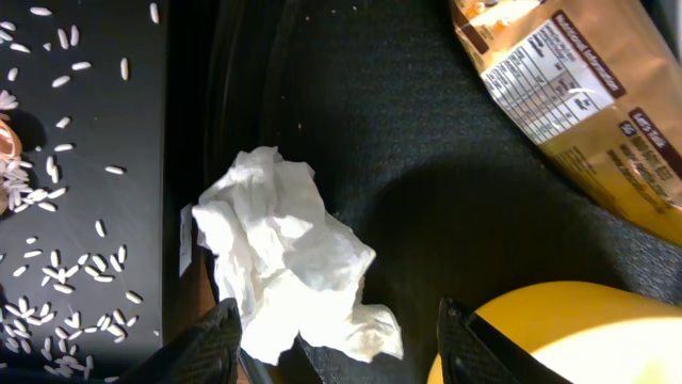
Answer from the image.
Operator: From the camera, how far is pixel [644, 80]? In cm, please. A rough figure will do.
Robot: 9 cm
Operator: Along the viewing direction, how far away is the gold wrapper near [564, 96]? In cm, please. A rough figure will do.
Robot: 10 cm
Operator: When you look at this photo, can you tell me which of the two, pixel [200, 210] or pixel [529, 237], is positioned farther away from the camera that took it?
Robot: pixel [529, 237]
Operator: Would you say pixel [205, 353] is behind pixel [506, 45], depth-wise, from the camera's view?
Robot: no
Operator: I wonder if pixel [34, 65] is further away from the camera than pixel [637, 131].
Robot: yes
